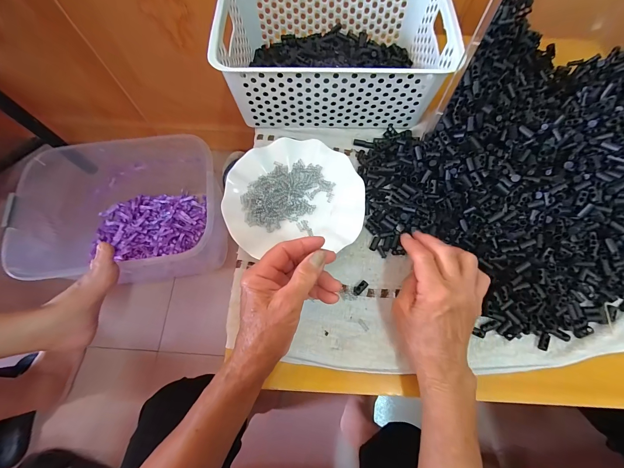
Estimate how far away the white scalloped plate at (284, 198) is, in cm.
37.5
